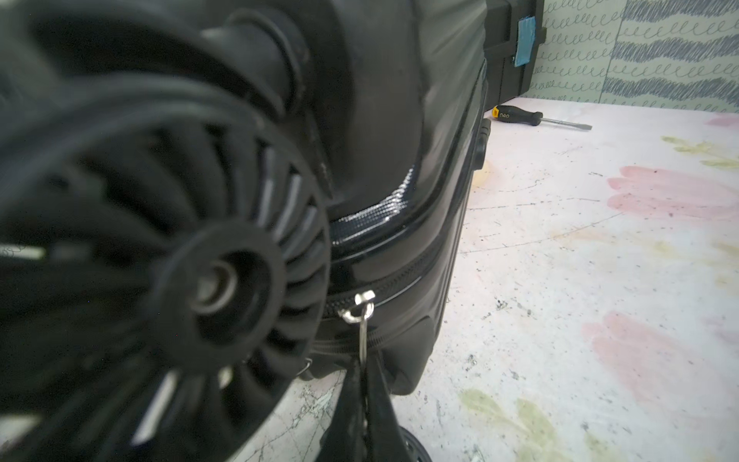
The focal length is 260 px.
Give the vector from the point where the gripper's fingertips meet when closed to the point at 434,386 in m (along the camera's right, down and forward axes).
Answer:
(0.047, 0.053, 0.082)

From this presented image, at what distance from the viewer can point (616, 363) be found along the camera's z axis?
0.549 feet

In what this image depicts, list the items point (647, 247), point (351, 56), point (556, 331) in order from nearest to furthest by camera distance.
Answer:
point (351, 56) → point (556, 331) → point (647, 247)

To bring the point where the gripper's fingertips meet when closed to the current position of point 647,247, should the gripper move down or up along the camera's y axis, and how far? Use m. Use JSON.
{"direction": "up", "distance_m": 0.032}

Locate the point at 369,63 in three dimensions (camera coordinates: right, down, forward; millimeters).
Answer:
(1, -36, 61)

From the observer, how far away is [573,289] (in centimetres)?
21.2

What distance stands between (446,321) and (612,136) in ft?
1.300

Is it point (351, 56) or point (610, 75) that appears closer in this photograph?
point (351, 56)

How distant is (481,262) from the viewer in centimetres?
25.1

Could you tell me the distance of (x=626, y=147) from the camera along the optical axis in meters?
0.355

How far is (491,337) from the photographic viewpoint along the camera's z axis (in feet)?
0.640

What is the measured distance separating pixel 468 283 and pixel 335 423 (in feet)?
0.650

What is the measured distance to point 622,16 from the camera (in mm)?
456

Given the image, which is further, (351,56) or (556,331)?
(556,331)

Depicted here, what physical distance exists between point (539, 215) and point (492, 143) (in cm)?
19.4

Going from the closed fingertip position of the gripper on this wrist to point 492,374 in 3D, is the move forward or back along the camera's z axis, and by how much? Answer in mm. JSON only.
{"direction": "forward", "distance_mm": 81}

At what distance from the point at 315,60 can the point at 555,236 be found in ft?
0.944

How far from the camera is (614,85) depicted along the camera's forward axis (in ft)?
1.661

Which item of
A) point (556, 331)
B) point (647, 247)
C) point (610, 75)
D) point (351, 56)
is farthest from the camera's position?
point (610, 75)

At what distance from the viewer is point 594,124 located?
0.419 metres

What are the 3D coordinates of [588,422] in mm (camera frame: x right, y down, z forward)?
(128, 106, 148)

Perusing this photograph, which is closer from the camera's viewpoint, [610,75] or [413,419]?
[413,419]

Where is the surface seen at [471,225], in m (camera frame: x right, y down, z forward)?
(0.121, 0.000, 0.295)

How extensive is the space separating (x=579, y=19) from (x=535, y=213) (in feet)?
1.552

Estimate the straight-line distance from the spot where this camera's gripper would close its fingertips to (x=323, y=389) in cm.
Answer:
11.5

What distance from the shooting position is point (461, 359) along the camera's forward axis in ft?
0.616
